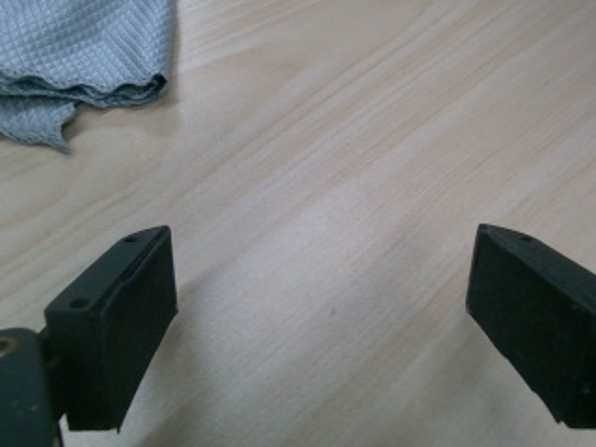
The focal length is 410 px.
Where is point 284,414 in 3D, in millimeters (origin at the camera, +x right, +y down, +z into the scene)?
(-4, 48, 102)

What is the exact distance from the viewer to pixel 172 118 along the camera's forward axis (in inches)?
5.57

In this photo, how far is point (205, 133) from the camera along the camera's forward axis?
0.459ft

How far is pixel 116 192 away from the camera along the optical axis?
126mm

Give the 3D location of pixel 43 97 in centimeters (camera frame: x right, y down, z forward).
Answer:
(-8.8, -4.3, 13.5)

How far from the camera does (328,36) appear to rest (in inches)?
6.65

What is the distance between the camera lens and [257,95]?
0.150 meters

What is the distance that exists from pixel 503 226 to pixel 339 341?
6.8 cm

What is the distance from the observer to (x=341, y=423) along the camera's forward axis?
0.336ft

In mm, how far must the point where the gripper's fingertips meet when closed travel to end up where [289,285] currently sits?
14

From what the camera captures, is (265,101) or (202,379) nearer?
(202,379)

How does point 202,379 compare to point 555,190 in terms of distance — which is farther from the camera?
point 555,190

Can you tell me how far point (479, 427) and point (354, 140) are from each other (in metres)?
0.095

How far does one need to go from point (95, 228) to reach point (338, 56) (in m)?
0.112

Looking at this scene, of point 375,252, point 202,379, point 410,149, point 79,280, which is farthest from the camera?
point 410,149

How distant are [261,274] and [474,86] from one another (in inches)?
4.56

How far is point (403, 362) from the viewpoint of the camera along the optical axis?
0.363ft

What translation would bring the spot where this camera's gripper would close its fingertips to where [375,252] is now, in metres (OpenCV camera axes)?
(0.018, 0.001, 0.011)

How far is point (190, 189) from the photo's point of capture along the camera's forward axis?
5.08 inches

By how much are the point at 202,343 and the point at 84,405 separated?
45mm

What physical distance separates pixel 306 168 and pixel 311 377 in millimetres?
66

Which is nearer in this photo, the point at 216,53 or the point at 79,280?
the point at 79,280

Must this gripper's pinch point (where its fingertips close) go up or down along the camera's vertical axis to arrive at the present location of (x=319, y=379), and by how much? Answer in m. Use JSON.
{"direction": "down", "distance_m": 0.034}

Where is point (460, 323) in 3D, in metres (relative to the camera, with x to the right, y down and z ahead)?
(0.047, 0.029, 0.118)

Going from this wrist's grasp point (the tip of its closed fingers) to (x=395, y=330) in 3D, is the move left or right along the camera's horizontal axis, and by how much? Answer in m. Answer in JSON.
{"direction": "right", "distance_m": 0.022}

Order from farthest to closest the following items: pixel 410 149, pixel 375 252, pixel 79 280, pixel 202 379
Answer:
pixel 410 149
pixel 375 252
pixel 202 379
pixel 79 280

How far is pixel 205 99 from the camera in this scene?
5.78 inches
